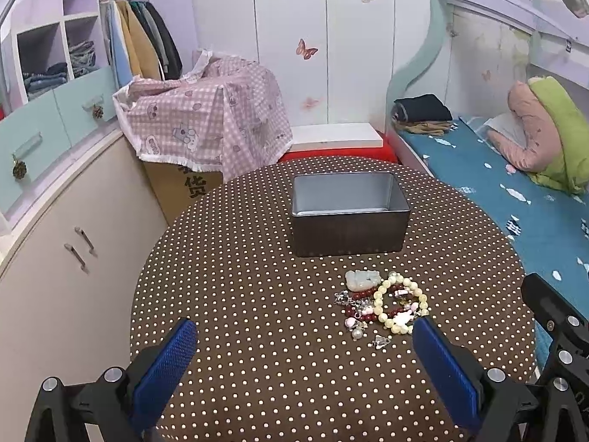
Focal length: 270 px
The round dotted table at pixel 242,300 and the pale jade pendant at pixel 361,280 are 144 millimetres apart.
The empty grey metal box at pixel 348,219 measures 144 millimetres across.
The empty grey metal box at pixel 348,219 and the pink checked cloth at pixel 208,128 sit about 746 millimetres from each other.
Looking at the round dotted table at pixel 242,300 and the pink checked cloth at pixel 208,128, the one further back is the pink checked cloth.
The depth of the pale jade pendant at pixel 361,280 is 307 millimetres.
